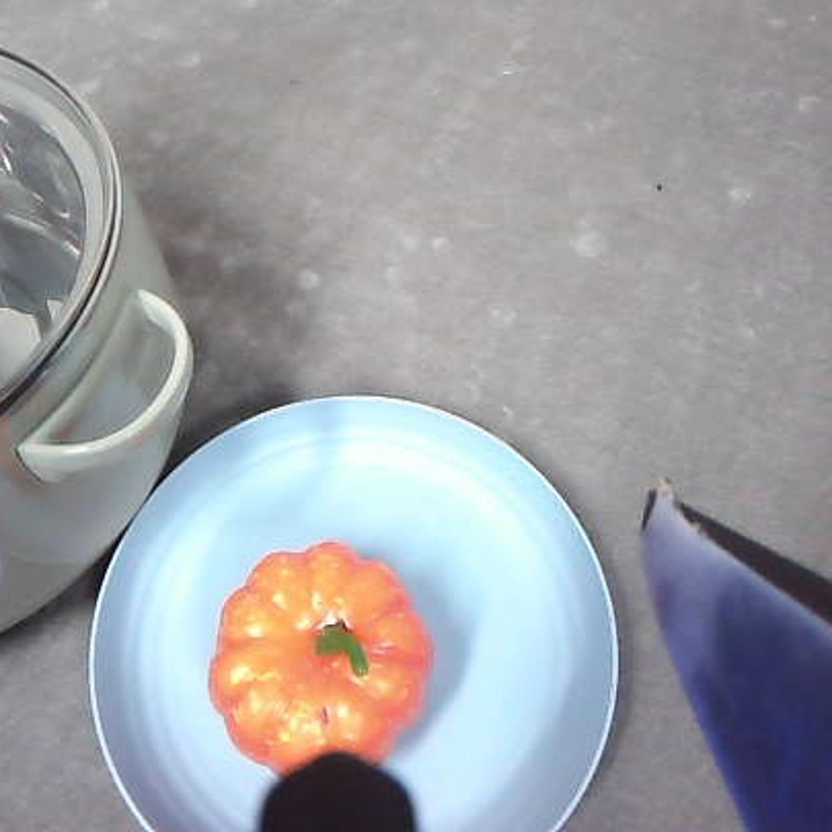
- What is the projected distance from the fingertips to the orange pumpkin at <321, 662> along the approach direction? Round it.
- 14 cm forward.
- How far should the hand move laterally to line up with the blue plate at <399, 481>? Round it.
- Around 3 cm to the right.
- In gripper-forward terms, how far away is the blue plate at <399, 481> from the tips? Round it.
- Roughly 23 cm.
- How far is the orange pumpkin at <321, 662> from the tool's pointing line, up or down, in the wrist camera image? Round it.
- That's 14 cm down, gripper frame.
